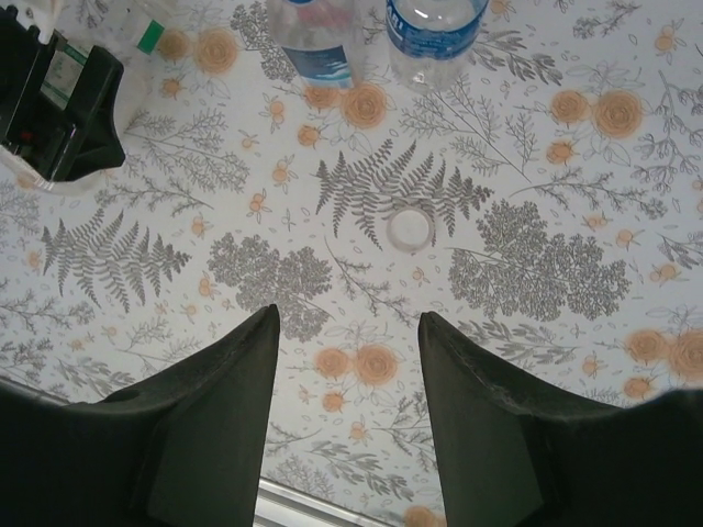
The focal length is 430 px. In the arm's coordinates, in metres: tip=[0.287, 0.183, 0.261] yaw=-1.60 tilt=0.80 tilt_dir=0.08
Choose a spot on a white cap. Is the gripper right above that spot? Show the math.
White cap: pixel (409, 231)
Spot straight below the gripper: (385, 263)
Gap right in the picture ≈ 0.021 m
Gap up in the picture ≈ 0.030 m
Picture right, in the arm's axes = (cos(yaw), sin(yaw)) = (cos(-1.60), sin(-1.60)) = (-0.029, -1.000)
Picture up, in the arm's axes = (-sin(yaw), cos(yaw)) = (1.000, -0.029)
Move = gap right * picture right + gap up * picture up = 0.021 * (-0.029, -1.000) + 0.030 * (1.000, -0.029) = (0.029, -0.022) m
New position = tip + move = (0.287, 0.183) + (0.029, -0.022) = (0.316, 0.161) m
Distance to move = sqrt(0.029^2 + (-0.022)^2) = 0.036 m
Lined up (within 0.02 m)? 0.036 >= 0.02, so no
